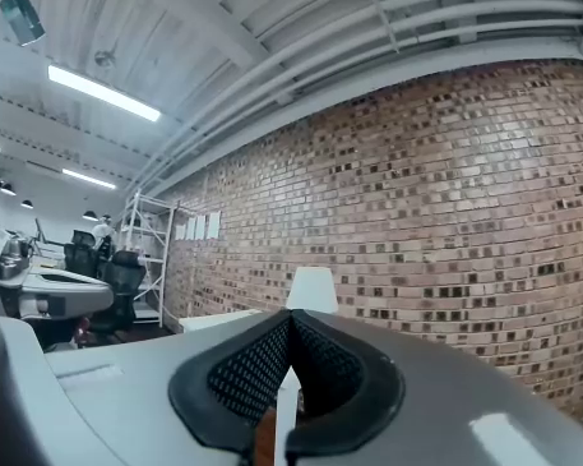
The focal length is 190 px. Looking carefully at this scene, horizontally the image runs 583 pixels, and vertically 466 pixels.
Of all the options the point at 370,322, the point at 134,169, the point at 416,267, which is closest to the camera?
the point at 416,267

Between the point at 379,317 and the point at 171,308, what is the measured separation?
2.60 metres

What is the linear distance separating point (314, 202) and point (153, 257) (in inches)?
120.42

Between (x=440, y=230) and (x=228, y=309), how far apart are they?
5.584 ft

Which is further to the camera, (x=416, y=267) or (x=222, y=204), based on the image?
(x=222, y=204)

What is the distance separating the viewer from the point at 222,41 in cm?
100.3

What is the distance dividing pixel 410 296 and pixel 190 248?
7.548 feet

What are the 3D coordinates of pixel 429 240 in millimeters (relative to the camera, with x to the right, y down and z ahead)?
(709, 51, 873)

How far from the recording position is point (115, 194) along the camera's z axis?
4.02m

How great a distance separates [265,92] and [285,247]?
1440mm

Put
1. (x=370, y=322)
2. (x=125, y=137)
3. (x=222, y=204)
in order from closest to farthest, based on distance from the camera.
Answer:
1. (x=370, y=322)
2. (x=222, y=204)
3. (x=125, y=137)

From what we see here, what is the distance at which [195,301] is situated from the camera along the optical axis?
2.00 m

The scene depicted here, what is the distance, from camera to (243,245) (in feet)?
5.49

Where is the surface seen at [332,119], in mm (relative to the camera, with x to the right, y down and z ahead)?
(323, -885, 1337)

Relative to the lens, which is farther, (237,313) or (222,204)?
(222,204)

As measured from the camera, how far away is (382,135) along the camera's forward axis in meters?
1.09

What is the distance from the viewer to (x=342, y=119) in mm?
1283

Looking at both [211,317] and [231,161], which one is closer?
[211,317]

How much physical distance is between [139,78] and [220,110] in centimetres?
107.3

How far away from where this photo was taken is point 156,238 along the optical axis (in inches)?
117.44

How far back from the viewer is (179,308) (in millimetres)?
2216

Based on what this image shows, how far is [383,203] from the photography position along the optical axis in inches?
41.02

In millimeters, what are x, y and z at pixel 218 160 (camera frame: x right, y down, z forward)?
(-922, -907, 2231)
